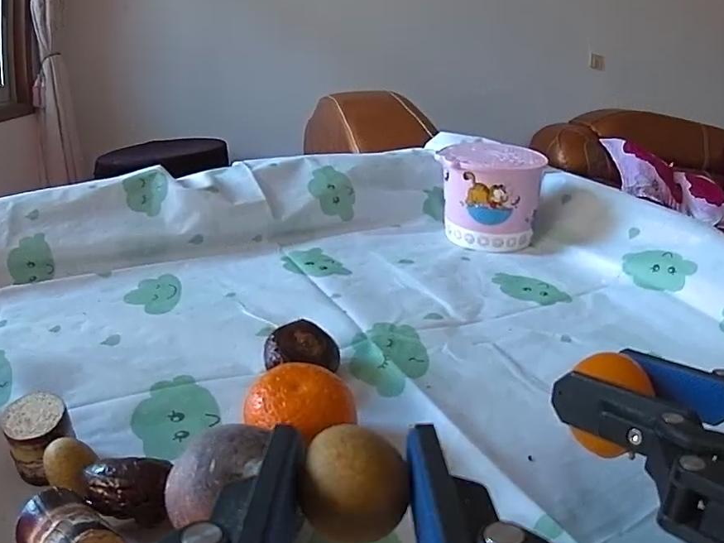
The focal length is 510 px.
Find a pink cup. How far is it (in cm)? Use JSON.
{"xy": [493, 185], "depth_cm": 41.2}
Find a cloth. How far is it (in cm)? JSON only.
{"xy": [130, 296], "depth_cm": 35.1}
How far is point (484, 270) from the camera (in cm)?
40.8
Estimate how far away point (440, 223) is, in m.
0.500
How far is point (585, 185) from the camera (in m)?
0.471
